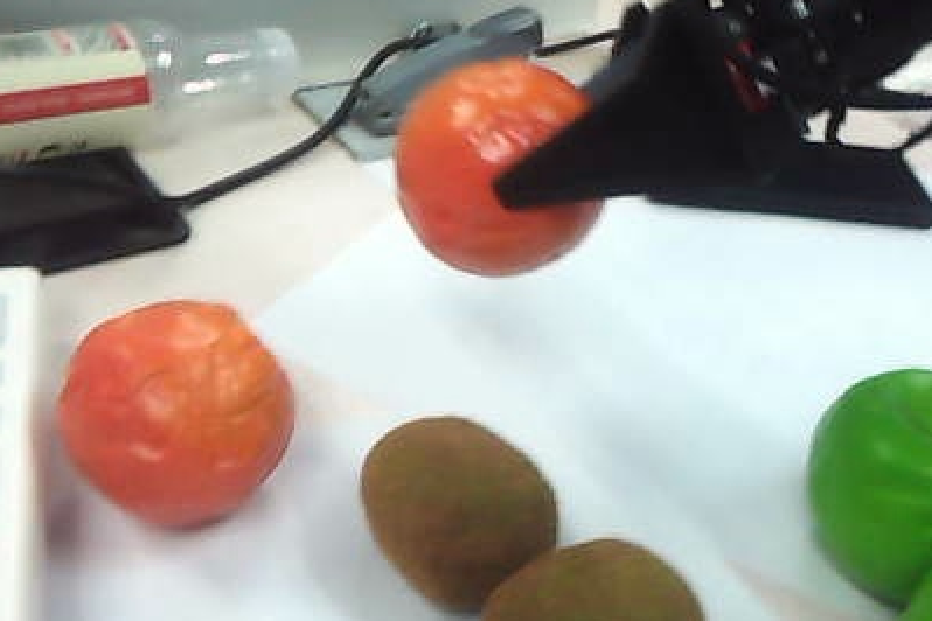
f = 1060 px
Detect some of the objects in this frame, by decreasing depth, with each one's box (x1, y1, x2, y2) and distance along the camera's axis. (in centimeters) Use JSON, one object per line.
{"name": "gray stapler", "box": [353, 7, 542, 135], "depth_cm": 60.7}
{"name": "brown kiwi", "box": [362, 416, 558, 609], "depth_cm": 32.7}

